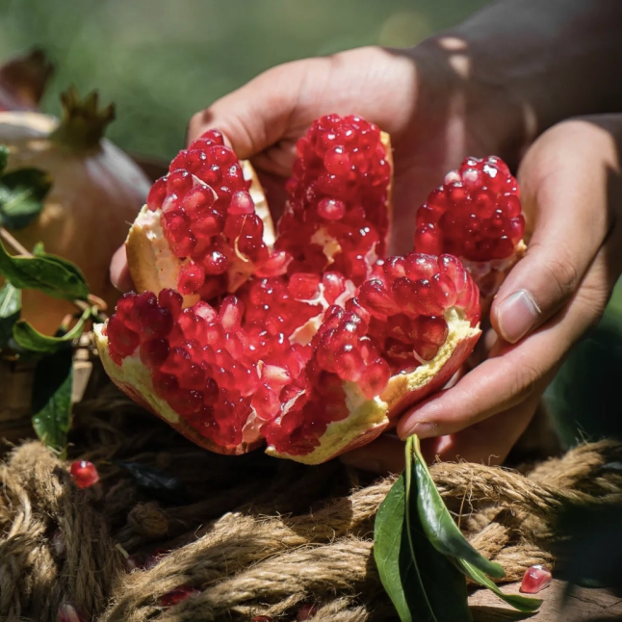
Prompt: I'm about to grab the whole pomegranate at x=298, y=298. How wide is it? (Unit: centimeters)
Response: About 12.5 centimetres.

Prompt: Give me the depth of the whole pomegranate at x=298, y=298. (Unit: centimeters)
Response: About 38.0 centimetres.

